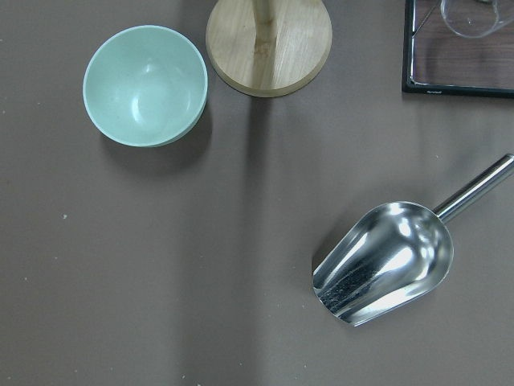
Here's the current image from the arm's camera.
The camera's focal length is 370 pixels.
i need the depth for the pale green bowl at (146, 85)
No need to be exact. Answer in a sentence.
The depth of the pale green bowl at (146, 85) is 44 cm.
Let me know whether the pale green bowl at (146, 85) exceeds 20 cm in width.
No.
